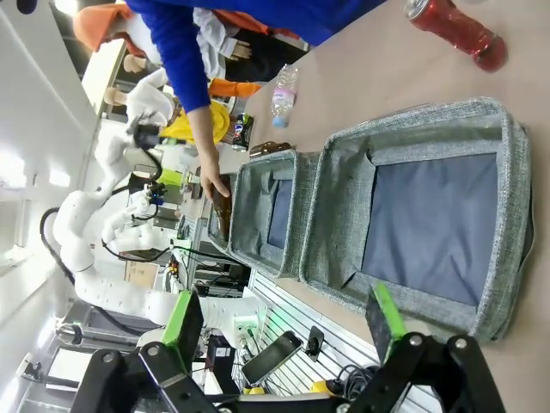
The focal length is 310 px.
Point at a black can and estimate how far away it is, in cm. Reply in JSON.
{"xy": [245, 120], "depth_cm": 105.3}
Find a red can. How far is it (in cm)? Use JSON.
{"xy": [440, 17], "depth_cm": 23.6}
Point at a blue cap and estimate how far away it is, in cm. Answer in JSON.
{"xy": [279, 122], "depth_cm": 78.3}
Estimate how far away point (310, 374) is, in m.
0.714
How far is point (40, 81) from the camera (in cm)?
233.0
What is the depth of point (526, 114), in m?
0.235
